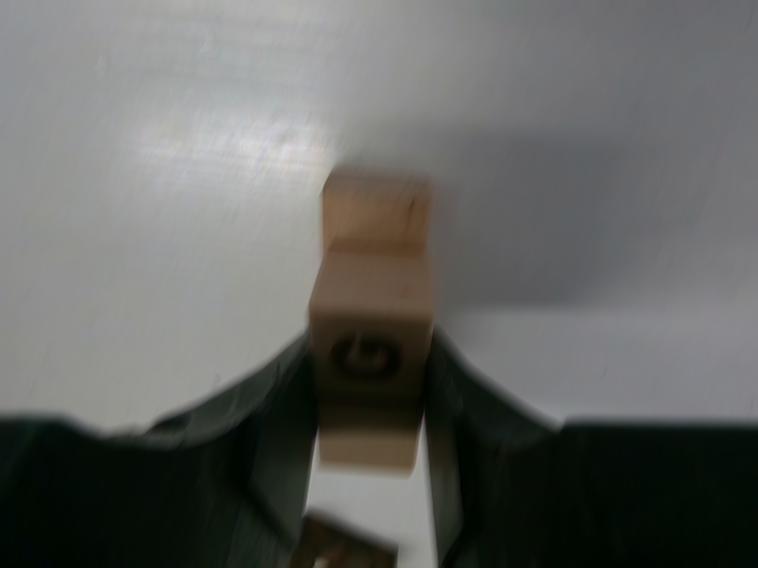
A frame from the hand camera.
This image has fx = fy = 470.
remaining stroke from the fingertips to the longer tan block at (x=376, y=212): 1.5 centimetres
